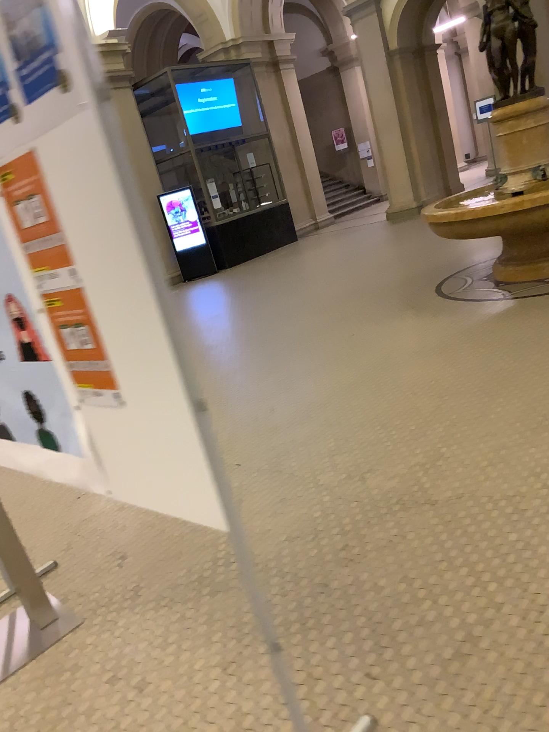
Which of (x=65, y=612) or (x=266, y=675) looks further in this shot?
(x=65, y=612)

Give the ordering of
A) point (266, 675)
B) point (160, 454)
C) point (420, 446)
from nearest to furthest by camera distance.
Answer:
point (160, 454) → point (266, 675) → point (420, 446)

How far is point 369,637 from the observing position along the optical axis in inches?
75.8

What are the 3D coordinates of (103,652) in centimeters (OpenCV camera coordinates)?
(-62, 107, 220)

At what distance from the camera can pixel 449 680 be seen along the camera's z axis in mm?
1692

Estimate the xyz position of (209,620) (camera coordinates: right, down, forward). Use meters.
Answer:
(-0.23, 0.95, 2.21)

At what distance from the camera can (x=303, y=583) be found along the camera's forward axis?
7.46ft

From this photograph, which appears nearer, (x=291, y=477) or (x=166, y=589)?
(x=166, y=589)

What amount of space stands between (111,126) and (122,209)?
149mm

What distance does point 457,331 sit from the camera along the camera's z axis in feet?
15.2

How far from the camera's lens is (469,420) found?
3.18m

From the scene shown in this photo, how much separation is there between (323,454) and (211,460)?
2040 mm

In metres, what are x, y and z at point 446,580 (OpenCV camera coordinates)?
(0.59, 0.76, 2.07)

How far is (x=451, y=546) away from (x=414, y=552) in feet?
0.45

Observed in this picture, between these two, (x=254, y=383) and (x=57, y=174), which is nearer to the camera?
(x=57, y=174)

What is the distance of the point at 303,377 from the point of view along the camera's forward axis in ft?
15.0

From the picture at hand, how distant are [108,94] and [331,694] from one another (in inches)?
65.3

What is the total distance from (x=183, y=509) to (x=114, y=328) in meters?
0.44

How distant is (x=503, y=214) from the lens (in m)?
4.97

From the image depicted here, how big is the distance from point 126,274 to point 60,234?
246 mm

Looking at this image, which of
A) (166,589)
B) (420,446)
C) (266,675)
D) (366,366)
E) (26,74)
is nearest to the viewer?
(26,74)

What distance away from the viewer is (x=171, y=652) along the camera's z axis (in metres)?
2.11

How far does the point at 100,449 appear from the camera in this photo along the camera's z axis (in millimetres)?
1575
